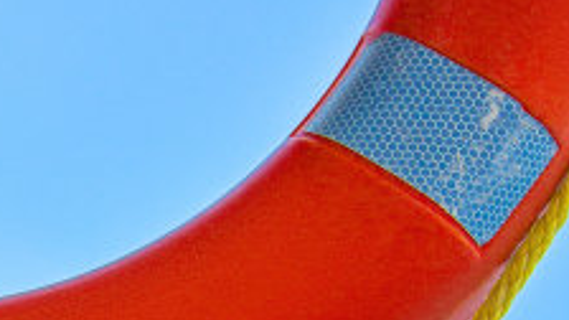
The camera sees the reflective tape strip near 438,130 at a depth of 990 mm.
